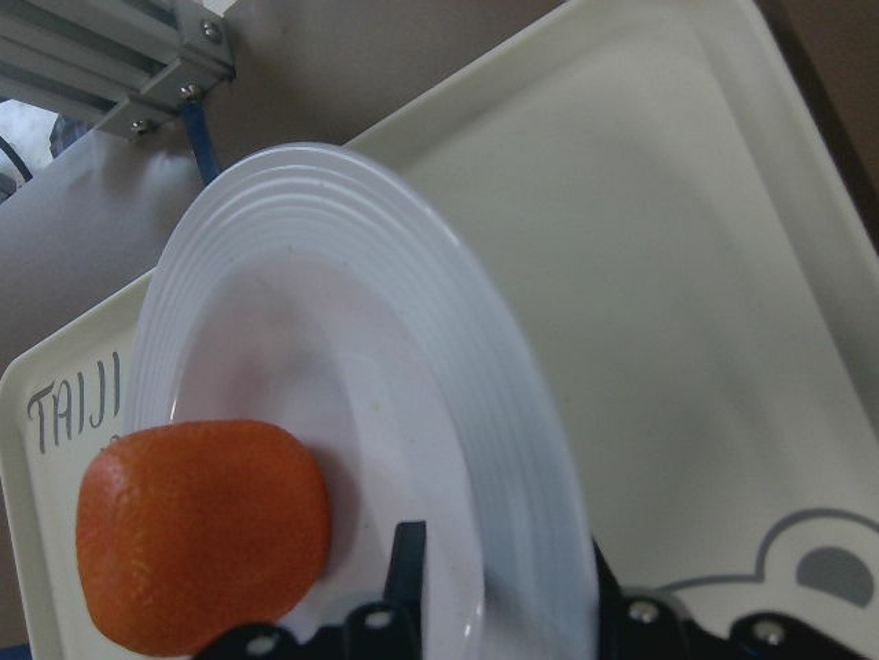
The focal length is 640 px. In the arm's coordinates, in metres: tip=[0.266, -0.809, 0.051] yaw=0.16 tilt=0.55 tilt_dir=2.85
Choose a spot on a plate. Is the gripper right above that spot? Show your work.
Plate: at (319, 305)
Where the gripper would land: (489, 560)
Gap right in the image ≈ -0.039 m
Gap up in the image ≈ 0.066 m
Image right, in the arm's axes = (cos(yaw), sin(yaw)) = (cos(0.16), sin(0.16)) = (0.987, 0.159)
Image up, in the arm's axes = (-sin(yaw), cos(yaw)) = (-0.159, 0.987)
Move = gap right × image right + gap up × image up = -0.039 × (0.987, 0.159) + 0.066 × (-0.159, 0.987) = (-0.049, 0.059) m
New position = tip + move = (0.266, -0.809) + (-0.049, 0.059) = (0.217, -0.750) m
Distance to move = √((-0.049)² + 0.059²) = 0.077 m
Lined up (within 0.02 m)? 0.077 ≥ 0.02, so no
